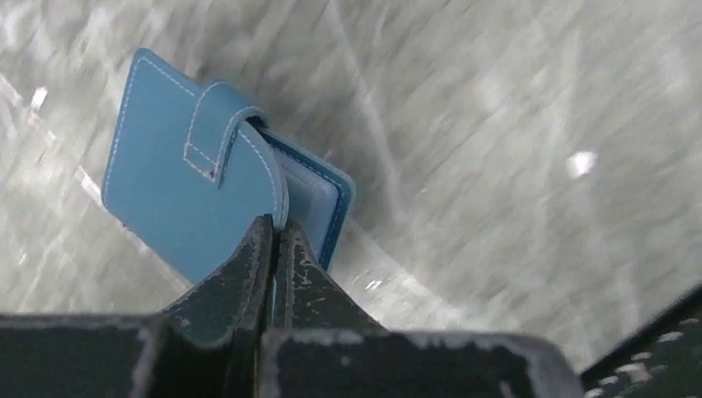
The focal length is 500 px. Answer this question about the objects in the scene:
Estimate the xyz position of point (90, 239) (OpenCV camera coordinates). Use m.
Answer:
(-0.122, 0.019, 0.225)

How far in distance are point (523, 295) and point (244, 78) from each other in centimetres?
15.6

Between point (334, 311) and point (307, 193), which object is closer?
point (334, 311)

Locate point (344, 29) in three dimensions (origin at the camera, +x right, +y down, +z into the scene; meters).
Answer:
(-0.003, -0.073, 0.215)

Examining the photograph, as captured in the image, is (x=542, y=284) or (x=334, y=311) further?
(x=542, y=284)

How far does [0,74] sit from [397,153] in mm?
186

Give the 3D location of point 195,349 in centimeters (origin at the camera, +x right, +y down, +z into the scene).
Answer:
(-1.3, 1.2, 4.0)

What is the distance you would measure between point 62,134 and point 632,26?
25.4 cm

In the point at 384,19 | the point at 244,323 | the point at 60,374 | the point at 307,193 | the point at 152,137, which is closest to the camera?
the point at 60,374

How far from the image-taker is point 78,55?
0.702 feet

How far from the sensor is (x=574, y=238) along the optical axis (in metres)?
0.229

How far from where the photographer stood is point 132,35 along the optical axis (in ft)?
0.700

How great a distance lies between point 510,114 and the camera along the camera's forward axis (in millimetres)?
221

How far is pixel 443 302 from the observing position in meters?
0.231

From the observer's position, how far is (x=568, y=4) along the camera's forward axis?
0.216m

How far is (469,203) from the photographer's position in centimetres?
22.6

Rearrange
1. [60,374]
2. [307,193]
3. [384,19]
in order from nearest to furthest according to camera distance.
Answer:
[60,374] → [307,193] → [384,19]

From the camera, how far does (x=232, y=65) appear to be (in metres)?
0.216

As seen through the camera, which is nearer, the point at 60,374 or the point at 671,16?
the point at 60,374

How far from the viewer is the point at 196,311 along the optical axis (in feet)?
0.262

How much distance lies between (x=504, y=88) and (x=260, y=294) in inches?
6.56

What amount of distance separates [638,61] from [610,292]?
99 millimetres
